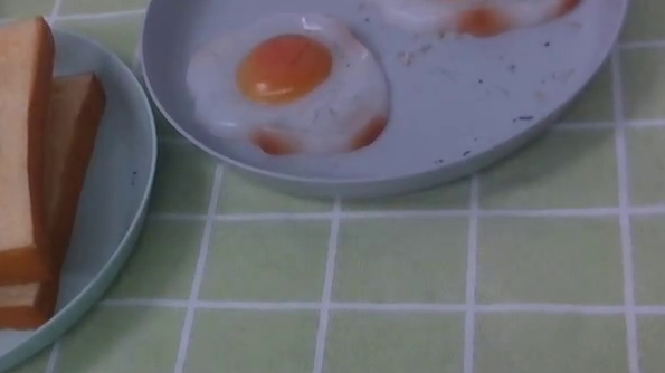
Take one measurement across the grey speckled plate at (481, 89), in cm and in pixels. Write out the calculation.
True size: about 17.9 cm
Edge pixels: (141, 50), (609, 50)
Size in the image = 609 - 141 = 468 px
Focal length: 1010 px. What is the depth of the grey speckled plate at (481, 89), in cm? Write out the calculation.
Depth = focal length * true size / size in the image = 1010 * 17.9 / 468 = 38.6 cm
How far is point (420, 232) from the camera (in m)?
0.357
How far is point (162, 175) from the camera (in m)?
0.402
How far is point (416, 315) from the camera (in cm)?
33.9
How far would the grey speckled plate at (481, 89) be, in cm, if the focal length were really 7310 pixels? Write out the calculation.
Depth = focal length * true size / size in the image = 7310 * 17.9 / 468 = 279.6 cm
